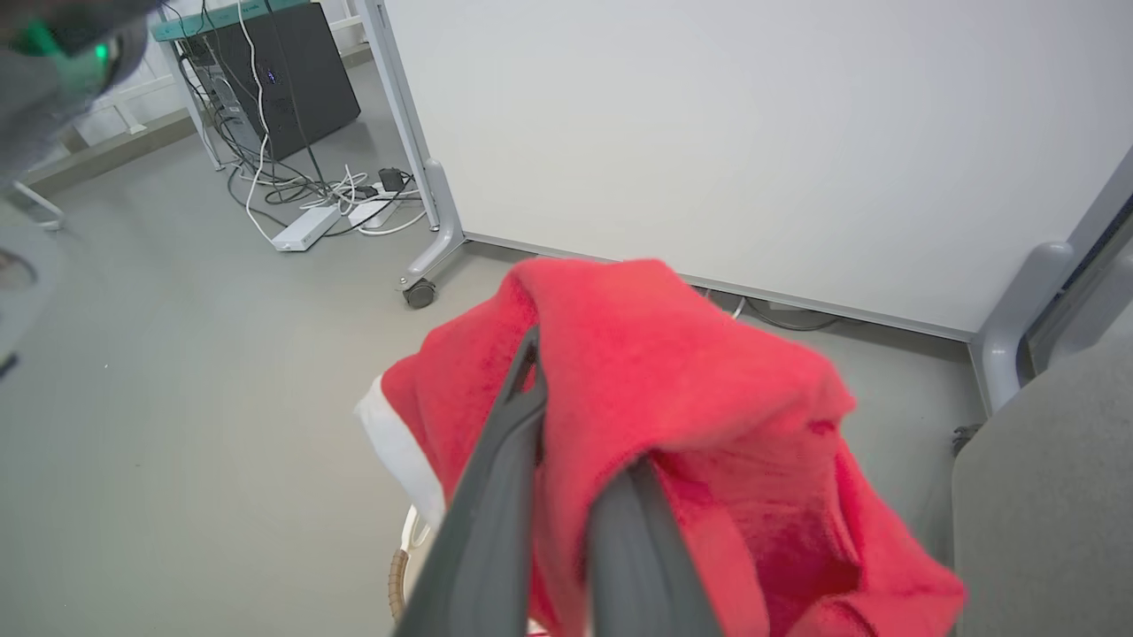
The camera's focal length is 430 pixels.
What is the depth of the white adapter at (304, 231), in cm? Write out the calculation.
Actual size ≈ 19.4 cm
Endpoints: (280, 251), (336, 207)
Apparent size = √((336 − 280)² + (251 − 207)²) = 71 px
Distance = focal length × actual size / apparent size = 430 × 19.4 / 71 = 117.5 cm
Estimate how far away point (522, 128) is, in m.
0.734
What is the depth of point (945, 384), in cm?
65.2
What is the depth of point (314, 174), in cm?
149.7
